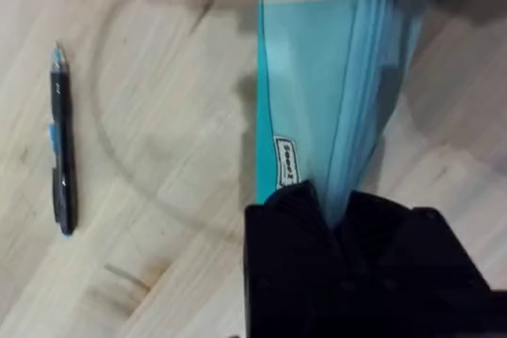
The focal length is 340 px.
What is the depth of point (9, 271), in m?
0.30
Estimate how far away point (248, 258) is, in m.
0.14
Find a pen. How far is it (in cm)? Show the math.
Location: (61, 149)
Endpoints: (56, 43), (67, 234)
Size in the image = √((67 − 56)² + (234 − 43)²) = 191 px
Actual size ≈ 14.6 cm
Depth = focal length × actual size / size in the image = 340 × 14.6 / 191 = 26.0 cm
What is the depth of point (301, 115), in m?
0.18
